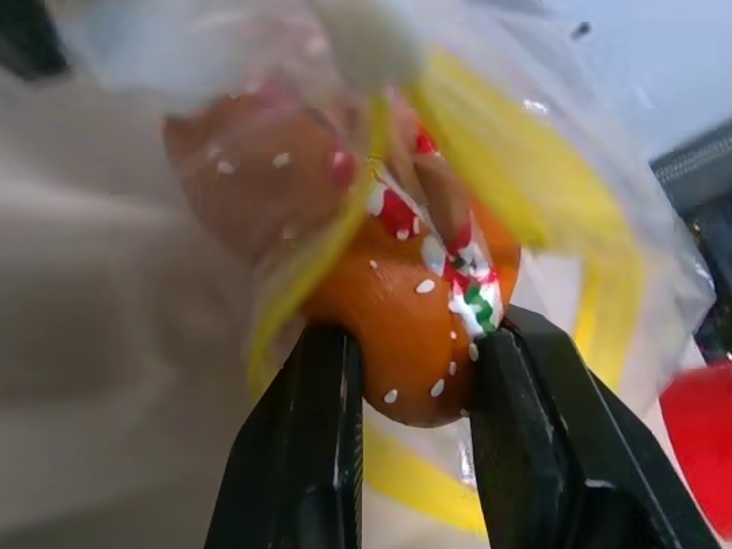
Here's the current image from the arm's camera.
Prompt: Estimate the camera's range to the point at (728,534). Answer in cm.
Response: Around 30.5cm.

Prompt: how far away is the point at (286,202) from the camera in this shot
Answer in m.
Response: Around 0.084m.

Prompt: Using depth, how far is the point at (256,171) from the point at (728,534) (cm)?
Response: Around 35.4cm.

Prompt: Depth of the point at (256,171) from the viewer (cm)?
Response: Around 8.8cm.

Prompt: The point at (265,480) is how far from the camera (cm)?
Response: Around 6.1cm.

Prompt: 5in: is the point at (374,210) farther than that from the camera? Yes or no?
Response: No.

